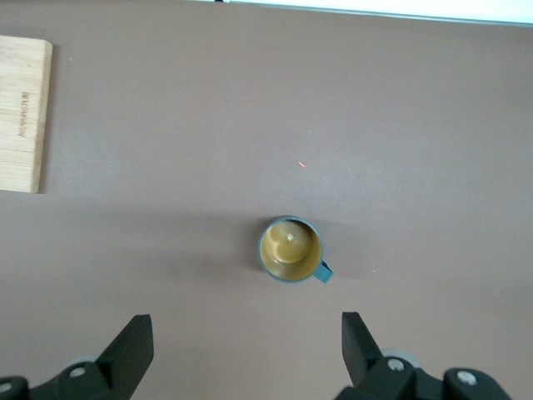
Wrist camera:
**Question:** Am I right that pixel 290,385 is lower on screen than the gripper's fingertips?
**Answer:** yes

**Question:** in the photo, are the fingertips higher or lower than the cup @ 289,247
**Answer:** lower

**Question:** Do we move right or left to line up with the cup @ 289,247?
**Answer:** right

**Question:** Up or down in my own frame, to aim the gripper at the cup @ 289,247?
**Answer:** down

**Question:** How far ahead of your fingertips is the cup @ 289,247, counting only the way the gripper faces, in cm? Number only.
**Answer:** 32.4

